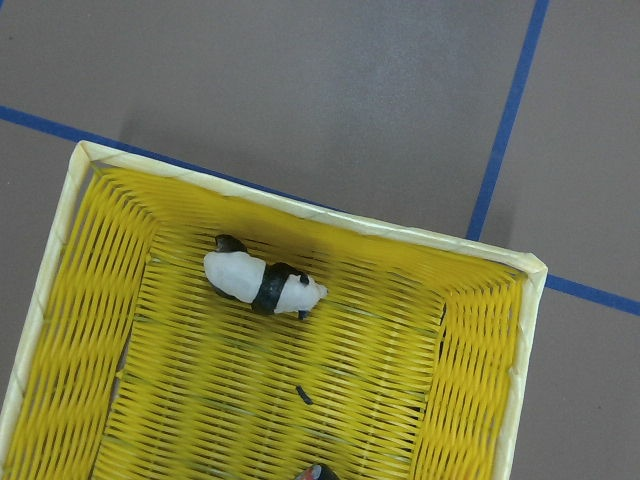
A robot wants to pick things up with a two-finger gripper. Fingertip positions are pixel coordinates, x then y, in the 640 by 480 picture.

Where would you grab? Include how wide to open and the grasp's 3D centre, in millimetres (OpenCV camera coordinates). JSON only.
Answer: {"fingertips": [[247, 318], [279, 247]], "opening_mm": 53, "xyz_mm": [-39, 30, 317]}

